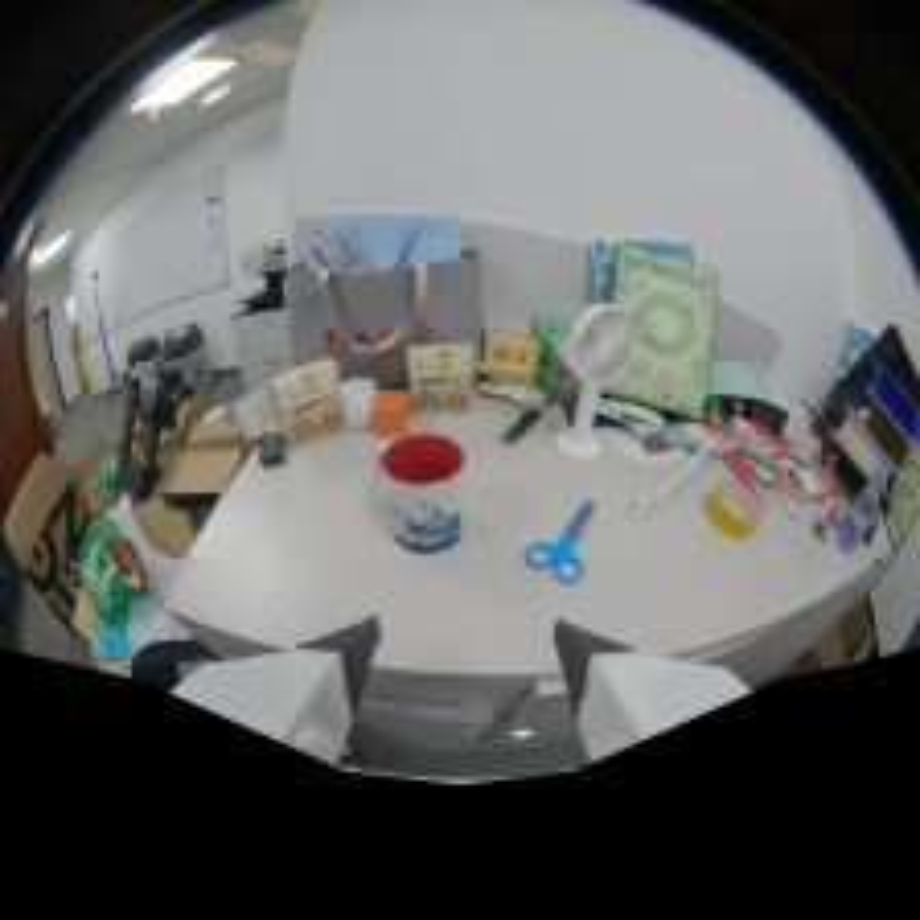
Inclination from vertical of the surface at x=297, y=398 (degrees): 0
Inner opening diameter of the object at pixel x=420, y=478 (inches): 3.0
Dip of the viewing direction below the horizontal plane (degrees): 37
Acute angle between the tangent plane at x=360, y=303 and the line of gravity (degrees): 9
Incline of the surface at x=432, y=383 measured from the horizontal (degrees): 88
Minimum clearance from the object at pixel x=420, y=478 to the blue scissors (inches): 2.8
